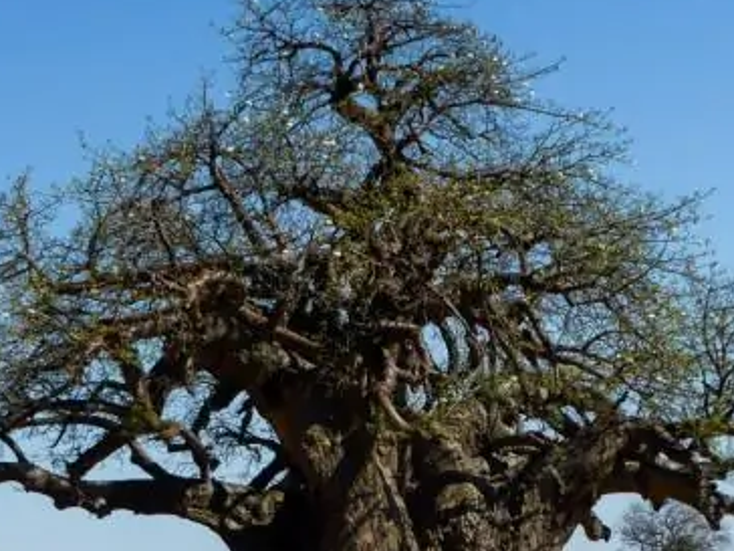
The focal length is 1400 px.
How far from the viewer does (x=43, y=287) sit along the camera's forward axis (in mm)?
11375

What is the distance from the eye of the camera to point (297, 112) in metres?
13.6

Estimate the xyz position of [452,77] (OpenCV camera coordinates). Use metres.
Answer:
(0.82, -1.90, 13.52)

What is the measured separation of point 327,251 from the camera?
12.2 m

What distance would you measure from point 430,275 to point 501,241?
685 millimetres

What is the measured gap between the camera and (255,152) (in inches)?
504

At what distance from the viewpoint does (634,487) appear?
13.8 meters

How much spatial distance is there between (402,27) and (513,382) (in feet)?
12.9

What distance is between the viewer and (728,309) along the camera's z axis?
44.1 feet

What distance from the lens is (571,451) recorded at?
13.3 m

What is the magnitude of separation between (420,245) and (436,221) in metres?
0.32

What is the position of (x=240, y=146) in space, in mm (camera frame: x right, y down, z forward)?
(-1148, -1174, 12745)

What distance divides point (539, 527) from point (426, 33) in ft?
16.3

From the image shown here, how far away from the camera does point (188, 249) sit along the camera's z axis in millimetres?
12266

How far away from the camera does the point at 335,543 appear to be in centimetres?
1245

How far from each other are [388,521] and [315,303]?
2078 millimetres

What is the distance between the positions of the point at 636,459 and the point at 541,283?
2.24 m

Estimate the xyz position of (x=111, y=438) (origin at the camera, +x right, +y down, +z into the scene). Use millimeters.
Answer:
(-2337, 1496, 12737)
